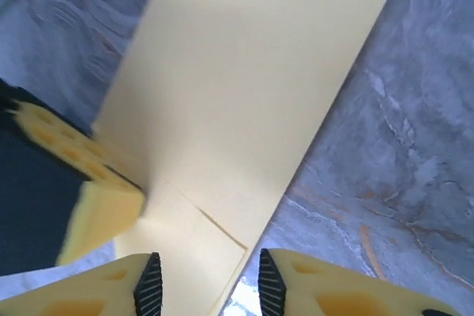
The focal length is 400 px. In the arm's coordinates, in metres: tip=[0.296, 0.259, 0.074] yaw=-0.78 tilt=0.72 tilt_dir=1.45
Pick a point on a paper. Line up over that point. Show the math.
Paper: at (235, 69)
Spot straight below the gripper: (285, 230)
Gap right in the image ~ -0.017 m
Gap up in the image ~ 0.062 m
Image right, in the arm's axes = (cos(yaw), sin(yaw)) = (cos(-0.78), sin(-0.78)) = (0.711, -0.703)
Image up, in the arm's axes = (-sin(yaw), cos(yaw)) = (0.703, 0.711)
Move = gap right * image right + gap up * image up = -0.017 * (0.711, -0.703) + 0.062 * (0.703, 0.711) = (0.031, 0.056) m
Goal = tip + move = (0.296, 0.259) + (0.031, 0.056) = (0.327, 0.315) m
Length of the move = sqrt(0.031**2 + 0.056**2) = 0.064 m
Lined up before moving (within 0.02 m)? 0.064 >= 0.02, so no
